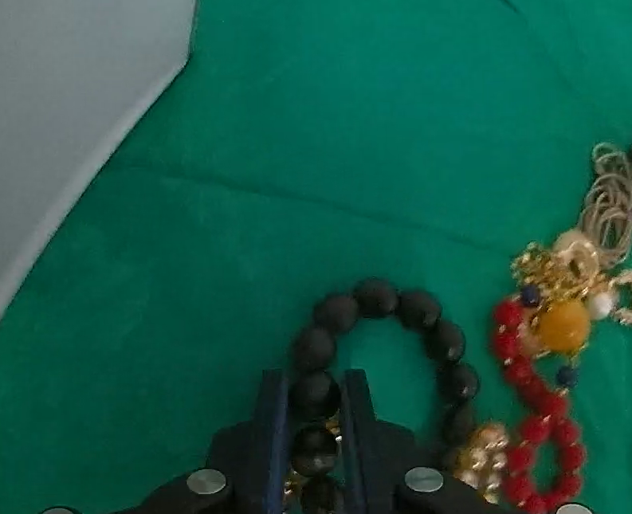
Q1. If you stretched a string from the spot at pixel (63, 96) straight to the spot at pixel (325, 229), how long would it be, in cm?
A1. The segment joining the spot at pixel (63, 96) and the spot at pixel (325, 229) has a length of 7.5 cm.

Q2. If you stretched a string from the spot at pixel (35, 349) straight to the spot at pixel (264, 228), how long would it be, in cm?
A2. The segment joining the spot at pixel (35, 349) and the spot at pixel (264, 228) has a length of 6.6 cm.

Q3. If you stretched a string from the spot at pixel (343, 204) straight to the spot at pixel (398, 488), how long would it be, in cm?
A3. The segment joining the spot at pixel (343, 204) and the spot at pixel (398, 488) has a length of 8.1 cm.

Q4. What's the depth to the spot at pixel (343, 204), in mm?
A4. From the lens, the spot at pixel (343, 204) is about 135 mm away.

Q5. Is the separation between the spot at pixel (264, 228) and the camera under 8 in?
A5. yes

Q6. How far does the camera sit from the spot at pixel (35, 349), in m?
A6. From the viewpoint of this photo, the spot at pixel (35, 349) is 0.101 m away.

